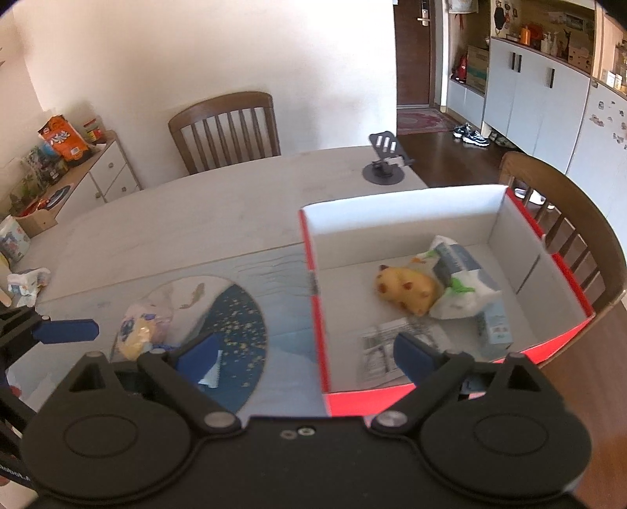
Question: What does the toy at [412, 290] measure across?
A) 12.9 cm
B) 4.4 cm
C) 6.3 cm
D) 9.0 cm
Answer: B) 4.4 cm

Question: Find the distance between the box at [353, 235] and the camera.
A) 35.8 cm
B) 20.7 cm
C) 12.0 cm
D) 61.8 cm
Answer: A) 35.8 cm

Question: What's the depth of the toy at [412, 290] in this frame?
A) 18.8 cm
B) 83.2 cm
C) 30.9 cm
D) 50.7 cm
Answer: C) 30.9 cm

